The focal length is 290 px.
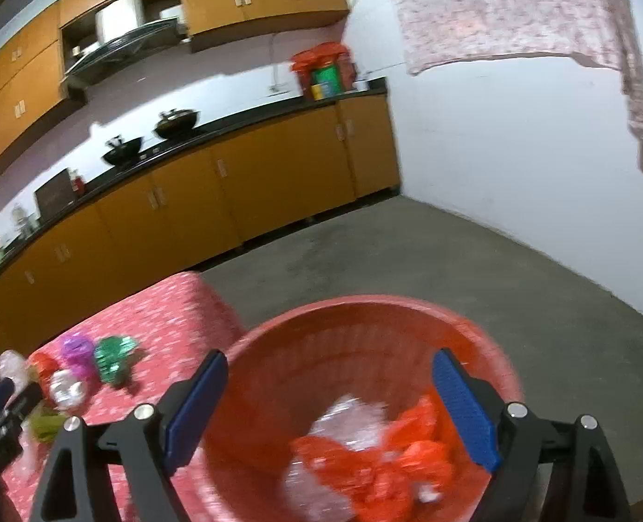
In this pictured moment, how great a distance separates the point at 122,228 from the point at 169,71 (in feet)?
3.96

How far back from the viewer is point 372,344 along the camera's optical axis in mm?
330

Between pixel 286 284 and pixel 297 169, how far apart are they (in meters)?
0.74

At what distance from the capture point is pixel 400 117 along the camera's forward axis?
1.62 meters

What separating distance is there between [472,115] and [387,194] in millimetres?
974

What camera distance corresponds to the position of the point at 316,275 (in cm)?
134.7

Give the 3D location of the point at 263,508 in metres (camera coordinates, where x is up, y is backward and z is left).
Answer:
(-0.217, -0.177, 0.055)

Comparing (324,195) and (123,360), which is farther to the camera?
(324,195)

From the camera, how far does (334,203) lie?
1835mm

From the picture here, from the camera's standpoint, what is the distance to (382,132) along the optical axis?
5.697 feet

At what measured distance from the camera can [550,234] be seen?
948 mm

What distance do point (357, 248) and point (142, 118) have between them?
5.885 feet

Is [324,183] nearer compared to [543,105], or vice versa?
[543,105]

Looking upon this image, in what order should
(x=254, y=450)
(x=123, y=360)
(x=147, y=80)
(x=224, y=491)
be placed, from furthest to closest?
(x=147, y=80)
(x=123, y=360)
(x=254, y=450)
(x=224, y=491)

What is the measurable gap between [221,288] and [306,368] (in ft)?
4.05

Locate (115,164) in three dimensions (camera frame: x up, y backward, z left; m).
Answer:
(0.640, -1.412, 1.322)

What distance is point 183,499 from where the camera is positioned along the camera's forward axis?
0.14 meters

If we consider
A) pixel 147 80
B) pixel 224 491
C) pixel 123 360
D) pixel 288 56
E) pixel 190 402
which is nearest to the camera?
pixel 190 402

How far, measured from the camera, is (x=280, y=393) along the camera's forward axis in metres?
0.31

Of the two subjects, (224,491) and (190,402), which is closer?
(190,402)

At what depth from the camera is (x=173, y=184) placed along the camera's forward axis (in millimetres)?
1422

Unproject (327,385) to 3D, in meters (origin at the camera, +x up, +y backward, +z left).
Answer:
(-0.161, -0.347, -0.007)

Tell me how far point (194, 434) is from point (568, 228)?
1319 millimetres
